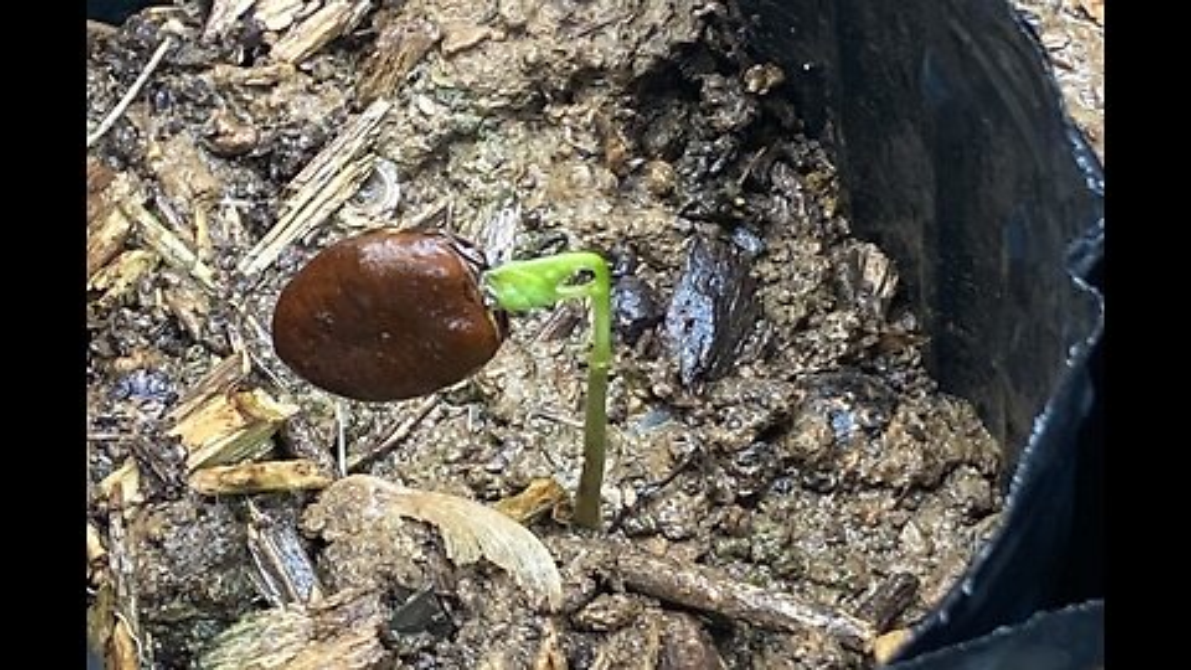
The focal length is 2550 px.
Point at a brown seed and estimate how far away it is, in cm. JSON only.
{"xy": [388, 316], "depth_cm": 23.8}
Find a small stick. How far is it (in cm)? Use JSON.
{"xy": [132, 90], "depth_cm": 29.1}
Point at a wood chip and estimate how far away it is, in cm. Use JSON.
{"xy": [735, 599], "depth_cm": 24.1}
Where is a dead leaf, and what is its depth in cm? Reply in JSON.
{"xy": [467, 532], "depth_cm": 24.7}
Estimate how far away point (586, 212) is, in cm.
27.6
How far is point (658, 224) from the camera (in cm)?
27.5
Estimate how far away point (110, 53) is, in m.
0.29
